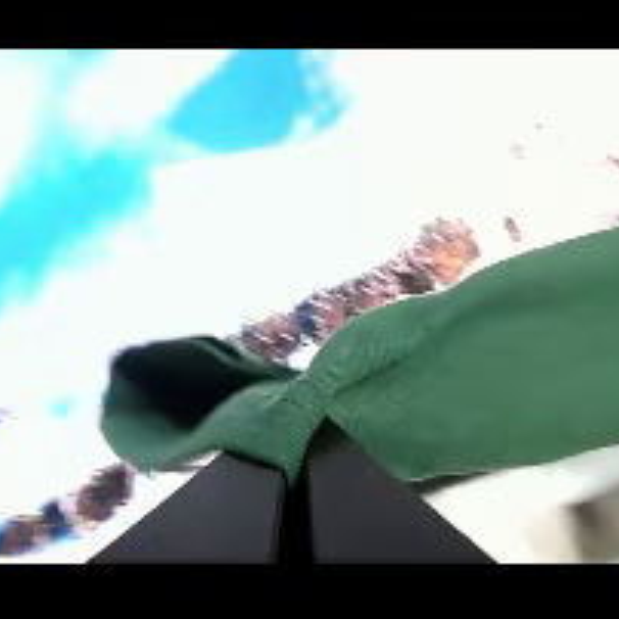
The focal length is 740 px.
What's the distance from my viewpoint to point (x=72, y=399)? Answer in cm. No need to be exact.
The depth is 50cm.
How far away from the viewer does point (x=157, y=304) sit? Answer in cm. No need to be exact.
The camera is 53cm from point (x=157, y=304).
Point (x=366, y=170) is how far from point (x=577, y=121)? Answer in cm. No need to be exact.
My estimate is 19cm.
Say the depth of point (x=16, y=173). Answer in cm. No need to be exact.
About 50cm from the camera.
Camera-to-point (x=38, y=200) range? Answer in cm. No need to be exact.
About 50cm.
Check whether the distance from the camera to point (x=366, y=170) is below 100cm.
Yes.
